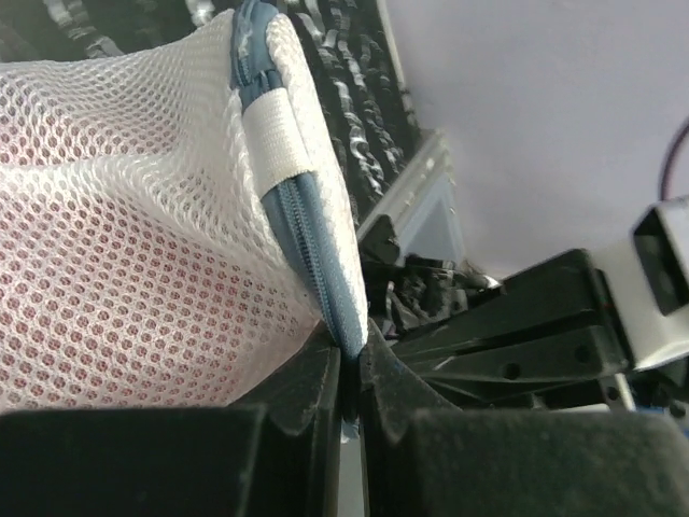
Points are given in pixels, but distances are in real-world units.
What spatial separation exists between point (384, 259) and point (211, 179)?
424 mm

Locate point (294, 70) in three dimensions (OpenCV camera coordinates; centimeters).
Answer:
(-1.3, -4.8, 12.1)

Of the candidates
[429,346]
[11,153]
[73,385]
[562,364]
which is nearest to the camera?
[73,385]

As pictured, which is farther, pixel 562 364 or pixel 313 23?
pixel 313 23

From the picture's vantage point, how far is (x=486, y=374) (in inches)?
8.54

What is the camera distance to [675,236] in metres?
0.18

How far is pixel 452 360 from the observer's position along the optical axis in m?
0.22

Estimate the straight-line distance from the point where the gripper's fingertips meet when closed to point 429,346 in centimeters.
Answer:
9.1

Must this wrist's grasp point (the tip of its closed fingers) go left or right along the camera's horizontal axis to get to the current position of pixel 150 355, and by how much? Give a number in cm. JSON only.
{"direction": "left", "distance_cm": 6.2}

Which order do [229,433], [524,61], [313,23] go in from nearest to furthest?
[229,433] → [313,23] → [524,61]

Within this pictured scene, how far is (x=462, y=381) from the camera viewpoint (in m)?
0.23

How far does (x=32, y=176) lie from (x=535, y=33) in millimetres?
533

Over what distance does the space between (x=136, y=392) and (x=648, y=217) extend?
20.6cm

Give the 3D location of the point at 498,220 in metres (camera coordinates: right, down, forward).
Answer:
(0.246, -0.061, 0.735)

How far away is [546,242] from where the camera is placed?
0.71 metres

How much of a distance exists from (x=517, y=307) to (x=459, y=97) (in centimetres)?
47.6

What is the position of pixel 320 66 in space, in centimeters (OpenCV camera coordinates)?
(-2.4, -18.9, 46.0)

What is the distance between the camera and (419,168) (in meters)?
0.65

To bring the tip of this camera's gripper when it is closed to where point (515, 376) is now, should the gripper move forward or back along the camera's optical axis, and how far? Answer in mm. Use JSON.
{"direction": "forward", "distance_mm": 64}

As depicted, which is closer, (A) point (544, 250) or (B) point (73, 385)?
(B) point (73, 385)

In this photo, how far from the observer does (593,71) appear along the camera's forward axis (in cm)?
51.3

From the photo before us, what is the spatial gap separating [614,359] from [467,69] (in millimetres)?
488

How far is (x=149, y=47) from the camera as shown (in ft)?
1.03

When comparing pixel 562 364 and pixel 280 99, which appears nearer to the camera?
pixel 280 99

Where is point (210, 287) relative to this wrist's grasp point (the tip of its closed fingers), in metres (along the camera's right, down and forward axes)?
(-0.045, -0.010, 0.002)

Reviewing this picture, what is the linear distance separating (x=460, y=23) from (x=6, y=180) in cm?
53.8

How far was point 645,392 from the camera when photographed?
0.27 metres
